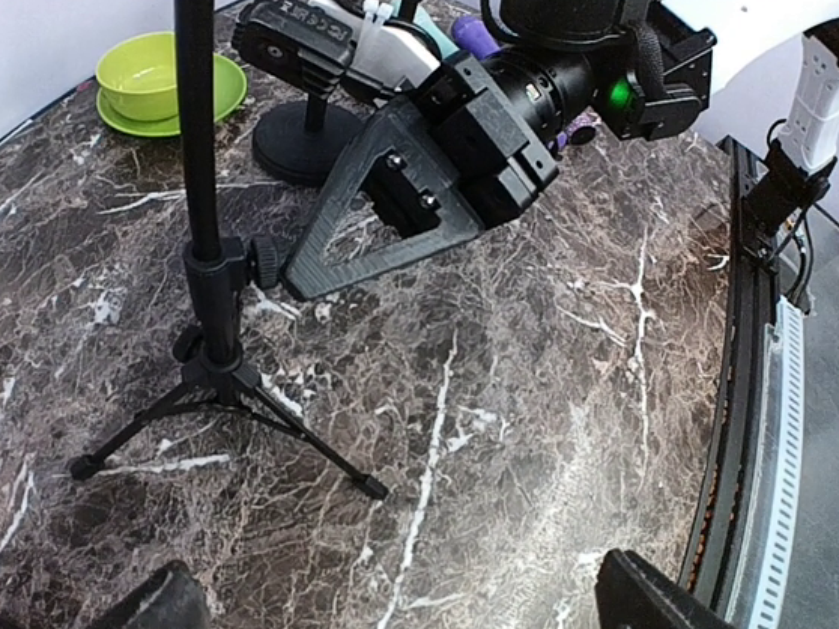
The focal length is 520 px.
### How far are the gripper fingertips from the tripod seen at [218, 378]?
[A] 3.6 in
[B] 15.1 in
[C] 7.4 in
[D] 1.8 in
[C] 7.4 in

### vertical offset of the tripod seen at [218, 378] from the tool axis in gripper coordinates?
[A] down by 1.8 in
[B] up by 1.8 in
[A] down by 1.8 in

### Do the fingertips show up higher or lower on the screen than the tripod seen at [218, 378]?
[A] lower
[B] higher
[A] lower

